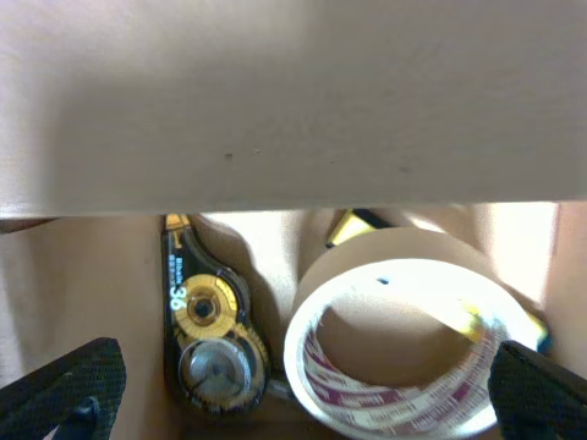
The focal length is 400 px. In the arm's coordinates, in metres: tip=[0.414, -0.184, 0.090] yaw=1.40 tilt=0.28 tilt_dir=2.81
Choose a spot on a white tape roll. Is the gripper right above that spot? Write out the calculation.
White tape roll: pixel (416, 257)
Going straight down, the gripper lands at: (292, 257)
Gap right in the picture ≈ 0.041 m
Gap up in the picture ≈ 0.013 m
Picture right, in the arm's axes = (cos(yaw), sin(yaw)) = (cos(1.40), sin(1.40)) = (0.170, 0.985)
Picture up, in the arm's axes = (-sin(yaw), cos(yaw)) = (-0.985, 0.170)
Move = gap right · picture right + gap up · picture up = 0.041 · (0.170, 0.985) + 0.013 · (-0.985, 0.170) = (-0.006, 0.043) m
Goal = tip + move = (0.414, -0.184) + (-0.006, 0.043) = (0.408, -0.141) m
Length of the move = √((-0.006)² + 0.043²) = 0.043 m
Lined up (within 0.02 m)? 0.043 ≥ 0.02, so no
